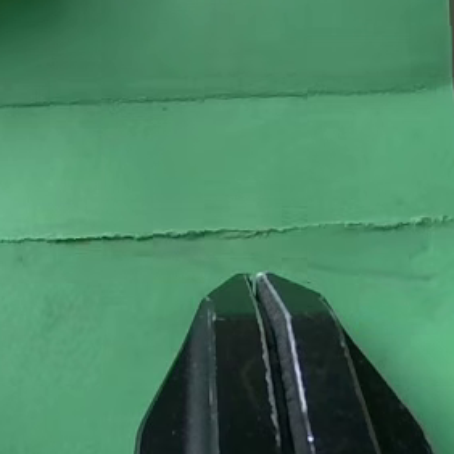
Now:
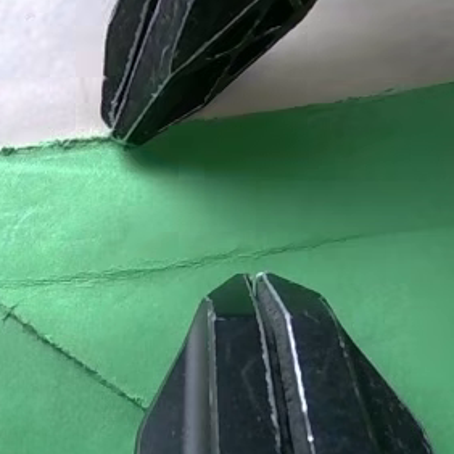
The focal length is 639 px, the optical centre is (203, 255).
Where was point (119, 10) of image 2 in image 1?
moved
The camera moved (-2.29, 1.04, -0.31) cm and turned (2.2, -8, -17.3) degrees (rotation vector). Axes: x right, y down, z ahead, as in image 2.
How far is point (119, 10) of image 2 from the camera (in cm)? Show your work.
Match in image 1: it moved, so can't triangulate
Depth by eye: about 11.5 cm
